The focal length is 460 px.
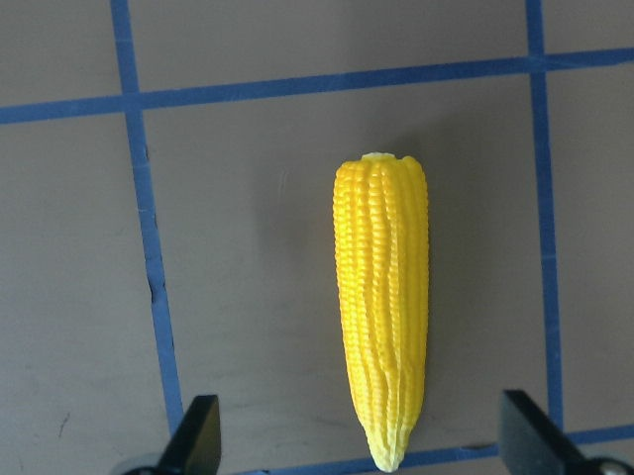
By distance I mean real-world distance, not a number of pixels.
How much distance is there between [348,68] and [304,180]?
2.72 inches

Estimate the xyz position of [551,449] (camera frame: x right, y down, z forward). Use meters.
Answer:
(0.056, 0.052, 0.112)

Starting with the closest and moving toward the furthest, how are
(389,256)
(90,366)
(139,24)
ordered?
(389,256)
(139,24)
(90,366)

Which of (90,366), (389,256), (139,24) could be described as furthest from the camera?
(90,366)

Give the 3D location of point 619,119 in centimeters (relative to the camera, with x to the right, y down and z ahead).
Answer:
(18.0, -7.1, 27.5)

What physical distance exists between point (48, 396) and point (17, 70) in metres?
0.19

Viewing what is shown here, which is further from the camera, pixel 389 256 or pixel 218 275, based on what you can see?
pixel 218 275

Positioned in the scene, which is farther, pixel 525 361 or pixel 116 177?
pixel 525 361

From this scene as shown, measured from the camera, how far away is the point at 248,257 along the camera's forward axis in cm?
27.6

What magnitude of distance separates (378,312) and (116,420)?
0.18 m

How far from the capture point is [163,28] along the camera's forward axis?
0.26m

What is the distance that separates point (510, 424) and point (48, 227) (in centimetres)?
26.1

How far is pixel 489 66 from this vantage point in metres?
0.27

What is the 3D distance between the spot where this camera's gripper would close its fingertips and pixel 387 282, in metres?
0.09

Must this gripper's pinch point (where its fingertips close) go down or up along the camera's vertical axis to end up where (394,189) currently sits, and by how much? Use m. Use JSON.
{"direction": "up", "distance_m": 0.082}

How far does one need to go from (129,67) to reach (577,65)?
10.26 inches

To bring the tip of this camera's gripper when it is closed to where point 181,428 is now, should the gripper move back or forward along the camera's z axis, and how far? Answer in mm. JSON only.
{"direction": "back", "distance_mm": 37}

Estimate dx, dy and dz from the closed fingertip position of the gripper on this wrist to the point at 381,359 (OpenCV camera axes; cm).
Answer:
(2.0, 0.7, 8.3)

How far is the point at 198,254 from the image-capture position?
0.899 feet

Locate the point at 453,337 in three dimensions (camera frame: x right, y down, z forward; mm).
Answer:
(83, 64, 287)

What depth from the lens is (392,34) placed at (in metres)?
0.26

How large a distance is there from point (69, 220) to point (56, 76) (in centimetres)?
8.2

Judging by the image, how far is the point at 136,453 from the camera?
0.936 ft

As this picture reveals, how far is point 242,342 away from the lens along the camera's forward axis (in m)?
0.28

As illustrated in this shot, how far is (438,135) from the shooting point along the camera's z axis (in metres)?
0.27

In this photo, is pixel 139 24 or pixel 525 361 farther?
pixel 525 361

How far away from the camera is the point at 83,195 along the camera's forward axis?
26.7 cm
